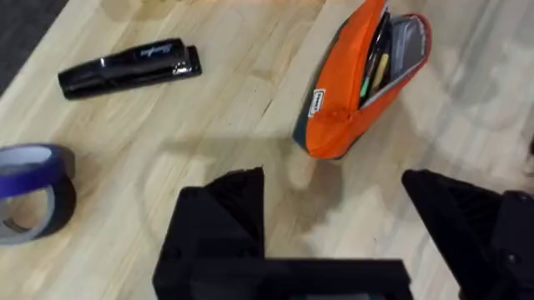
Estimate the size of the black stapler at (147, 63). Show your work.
Actual size ~ 17.3 cm
Edges: (59, 81), (197, 54)
Size in the image = sqrt((197 - 59)**2 + (81 - 54)**2) = 141 px
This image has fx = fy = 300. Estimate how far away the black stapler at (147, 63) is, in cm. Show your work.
Depth = focal length * actual size / size in the image = 300 * 17.3 / 141 = 36.8 cm
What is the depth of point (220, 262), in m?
0.101
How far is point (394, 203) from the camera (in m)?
0.437
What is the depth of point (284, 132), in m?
0.433
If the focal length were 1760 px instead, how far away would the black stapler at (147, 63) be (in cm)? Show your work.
Depth = focal length * actual size / size in the image = 1760 * 17.3 / 141 = 215.9 cm
